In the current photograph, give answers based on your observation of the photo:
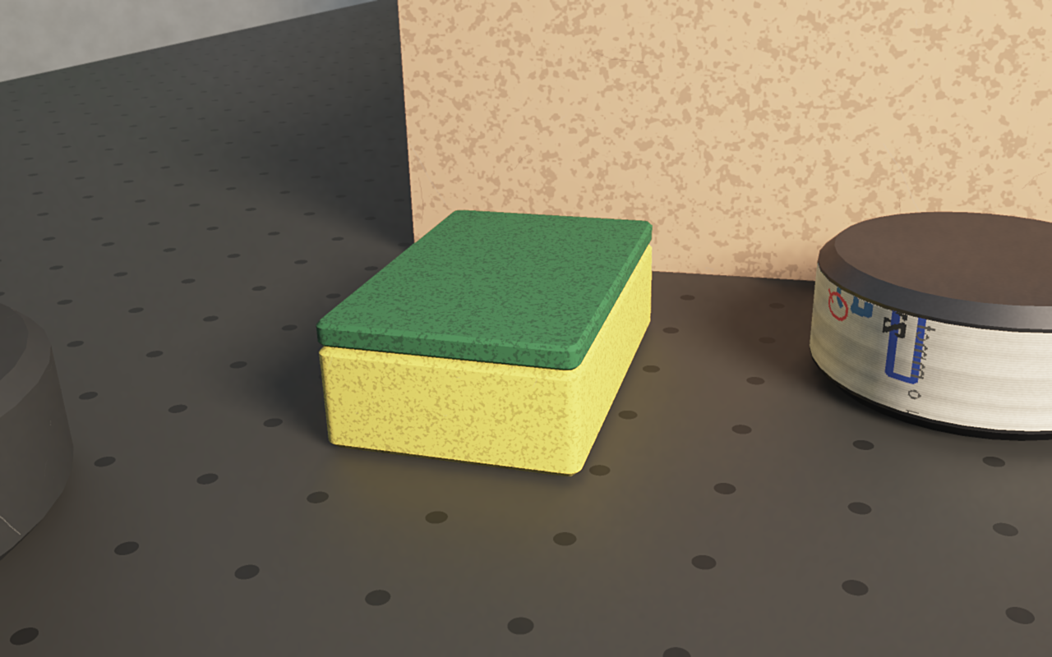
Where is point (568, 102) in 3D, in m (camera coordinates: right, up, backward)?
(0.014, 0.077, -0.352)

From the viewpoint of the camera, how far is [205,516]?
0.744 ft

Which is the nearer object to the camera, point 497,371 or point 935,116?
point 497,371

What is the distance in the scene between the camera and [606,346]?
0.25 meters

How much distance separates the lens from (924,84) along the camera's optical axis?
0.32 m

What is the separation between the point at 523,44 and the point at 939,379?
0.18 meters

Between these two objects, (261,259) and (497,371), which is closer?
(497,371)

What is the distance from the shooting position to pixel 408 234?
41.5 cm

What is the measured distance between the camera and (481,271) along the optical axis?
0.27m

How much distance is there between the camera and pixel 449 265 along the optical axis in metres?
0.28

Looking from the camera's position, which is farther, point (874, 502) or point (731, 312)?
point (731, 312)

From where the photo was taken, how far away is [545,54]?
1.142 ft

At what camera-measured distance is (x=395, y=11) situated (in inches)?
48.99

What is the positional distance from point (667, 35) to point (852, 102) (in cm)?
6.3

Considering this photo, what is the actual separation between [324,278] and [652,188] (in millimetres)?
121

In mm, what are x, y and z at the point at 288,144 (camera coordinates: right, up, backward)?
(-133, 103, -576)

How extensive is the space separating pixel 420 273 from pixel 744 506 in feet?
0.34

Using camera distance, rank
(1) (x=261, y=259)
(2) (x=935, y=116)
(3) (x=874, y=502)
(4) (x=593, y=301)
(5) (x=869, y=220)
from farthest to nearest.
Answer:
(1) (x=261, y=259)
(2) (x=935, y=116)
(5) (x=869, y=220)
(4) (x=593, y=301)
(3) (x=874, y=502)

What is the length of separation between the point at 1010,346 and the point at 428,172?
211 mm

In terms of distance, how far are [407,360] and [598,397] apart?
0.05 m

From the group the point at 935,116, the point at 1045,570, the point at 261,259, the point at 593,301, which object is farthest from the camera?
the point at 261,259

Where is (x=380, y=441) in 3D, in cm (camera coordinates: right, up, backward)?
(-3.5, -2.7, -24.8)

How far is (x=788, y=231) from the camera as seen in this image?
350 mm
